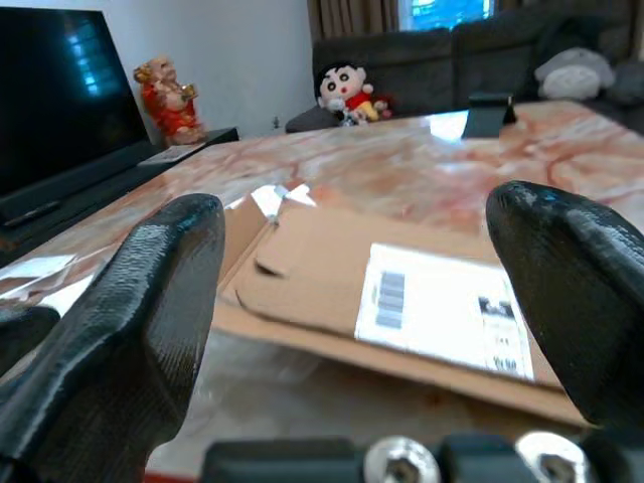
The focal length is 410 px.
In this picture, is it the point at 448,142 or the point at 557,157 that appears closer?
the point at 557,157

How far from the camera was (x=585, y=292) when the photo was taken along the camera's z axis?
66 millimetres

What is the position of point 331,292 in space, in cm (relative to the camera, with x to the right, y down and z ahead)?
(0.8, 3.5, 25.8)

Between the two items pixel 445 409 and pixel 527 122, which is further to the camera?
pixel 527 122

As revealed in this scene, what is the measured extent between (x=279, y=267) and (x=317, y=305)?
4.3 cm

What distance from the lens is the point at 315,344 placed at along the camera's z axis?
0.738ft

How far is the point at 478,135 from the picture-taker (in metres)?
0.711

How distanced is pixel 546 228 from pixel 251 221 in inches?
10.26

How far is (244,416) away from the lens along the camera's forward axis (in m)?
0.260

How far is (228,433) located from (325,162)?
1.838 ft

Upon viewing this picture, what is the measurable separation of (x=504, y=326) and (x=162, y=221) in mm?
233

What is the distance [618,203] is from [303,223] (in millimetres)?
340

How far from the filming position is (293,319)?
0.236 meters

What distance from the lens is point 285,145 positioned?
925mm

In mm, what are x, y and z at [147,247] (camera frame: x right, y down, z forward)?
(-28, 2, 67)

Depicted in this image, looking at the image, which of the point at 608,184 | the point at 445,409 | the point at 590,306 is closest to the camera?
the point at 590,306

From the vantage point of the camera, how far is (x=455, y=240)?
32.5 centimetres

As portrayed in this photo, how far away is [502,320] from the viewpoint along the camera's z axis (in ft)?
0.830

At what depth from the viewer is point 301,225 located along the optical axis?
324 millimetres

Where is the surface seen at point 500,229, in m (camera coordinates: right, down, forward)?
(0.043, -0.002, 0.095)

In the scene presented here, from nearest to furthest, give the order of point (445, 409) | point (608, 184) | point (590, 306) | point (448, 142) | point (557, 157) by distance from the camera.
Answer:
point (590, 306)
point (445, 409)
point (608, 184)
point (557, 157)
point (448, 142)

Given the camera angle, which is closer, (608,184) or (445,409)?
(445,409)
